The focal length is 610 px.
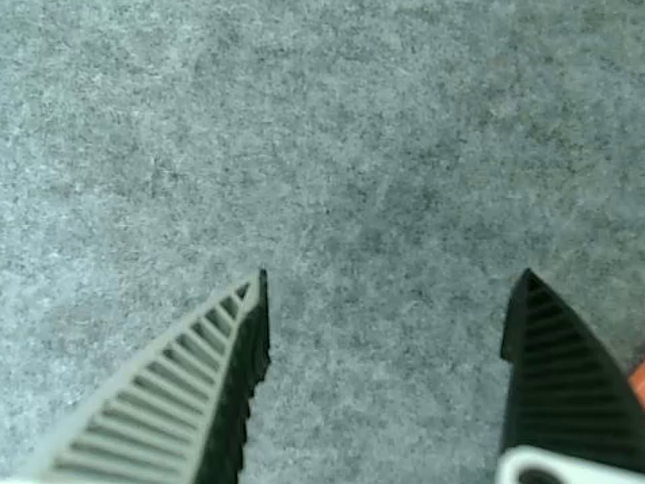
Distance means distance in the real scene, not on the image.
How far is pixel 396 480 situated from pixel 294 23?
13.3 centimetres

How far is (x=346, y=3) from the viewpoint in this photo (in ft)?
0.552

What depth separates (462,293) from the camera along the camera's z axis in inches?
7.00

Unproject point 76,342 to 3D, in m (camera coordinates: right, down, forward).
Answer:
(-0.069, 0.028, 0.177)

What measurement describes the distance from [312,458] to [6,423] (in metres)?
0.087

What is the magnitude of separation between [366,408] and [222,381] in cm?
9.2

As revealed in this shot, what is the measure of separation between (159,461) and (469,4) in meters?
0.143

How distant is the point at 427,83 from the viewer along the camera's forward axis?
0.170 metres

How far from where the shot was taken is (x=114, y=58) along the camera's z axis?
0.550 feet

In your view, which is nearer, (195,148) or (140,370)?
(140,370)

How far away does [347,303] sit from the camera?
17.7cm

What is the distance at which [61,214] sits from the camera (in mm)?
173

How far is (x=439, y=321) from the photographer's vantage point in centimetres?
17.9

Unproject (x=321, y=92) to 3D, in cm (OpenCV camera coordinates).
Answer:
(0.0, -4.2, 16.9)

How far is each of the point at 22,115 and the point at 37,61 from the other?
16mm

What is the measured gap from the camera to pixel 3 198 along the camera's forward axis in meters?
0.172

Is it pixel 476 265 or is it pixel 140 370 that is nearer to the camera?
pixel 140 370

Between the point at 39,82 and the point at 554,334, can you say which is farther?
the point at 39,82

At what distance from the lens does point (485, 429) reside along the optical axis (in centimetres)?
18.3

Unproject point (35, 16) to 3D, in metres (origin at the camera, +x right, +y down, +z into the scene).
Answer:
(-0.079, -0.062, 0.166)

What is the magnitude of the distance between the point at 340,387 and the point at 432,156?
2.79 inches
